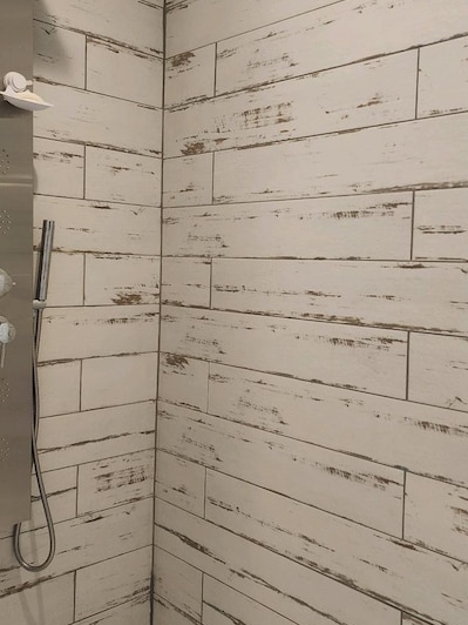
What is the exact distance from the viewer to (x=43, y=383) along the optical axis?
1.67 meters

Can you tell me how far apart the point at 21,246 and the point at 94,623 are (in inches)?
43.2

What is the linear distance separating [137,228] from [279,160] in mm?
506

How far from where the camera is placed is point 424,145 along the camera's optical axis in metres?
1.25

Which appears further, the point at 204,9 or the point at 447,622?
the point at 204,9

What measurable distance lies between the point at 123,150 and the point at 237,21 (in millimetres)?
470

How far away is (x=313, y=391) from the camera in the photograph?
1.49 m

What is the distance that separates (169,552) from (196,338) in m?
0.65

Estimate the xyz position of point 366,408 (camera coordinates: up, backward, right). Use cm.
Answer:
(-20, -138, 29)

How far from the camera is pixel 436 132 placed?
1.23 meters

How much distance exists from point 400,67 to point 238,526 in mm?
1189

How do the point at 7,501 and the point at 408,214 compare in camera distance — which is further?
the point at 7,501

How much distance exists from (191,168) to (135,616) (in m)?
1.34

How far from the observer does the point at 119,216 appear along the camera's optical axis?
1.78 m

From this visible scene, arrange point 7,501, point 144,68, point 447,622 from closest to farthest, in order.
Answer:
point 447,622, point 7,501, point 144,68

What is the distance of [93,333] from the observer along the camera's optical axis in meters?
1.76

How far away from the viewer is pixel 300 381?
4.99 feet

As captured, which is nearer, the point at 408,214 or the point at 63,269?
the point at 408,214

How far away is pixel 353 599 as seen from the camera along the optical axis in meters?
1.43

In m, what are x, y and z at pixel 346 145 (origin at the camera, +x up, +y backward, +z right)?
(0.37, -1.39, 0.25)

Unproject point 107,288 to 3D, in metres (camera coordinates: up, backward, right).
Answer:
(0.07, -1.78, -0.36)

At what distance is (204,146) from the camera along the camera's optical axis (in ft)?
5.73

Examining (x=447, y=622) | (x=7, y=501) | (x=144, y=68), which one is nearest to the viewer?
(x=447, y=622)
